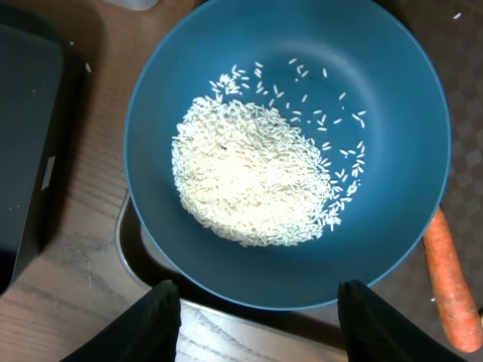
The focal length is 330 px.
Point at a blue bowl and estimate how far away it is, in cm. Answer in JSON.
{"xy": [345, 38], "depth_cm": 21.5}
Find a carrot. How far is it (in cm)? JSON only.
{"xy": [455, 302], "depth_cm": 25.0}
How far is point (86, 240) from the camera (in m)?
0.247
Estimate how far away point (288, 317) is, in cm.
26.9
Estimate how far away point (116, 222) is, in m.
0.241
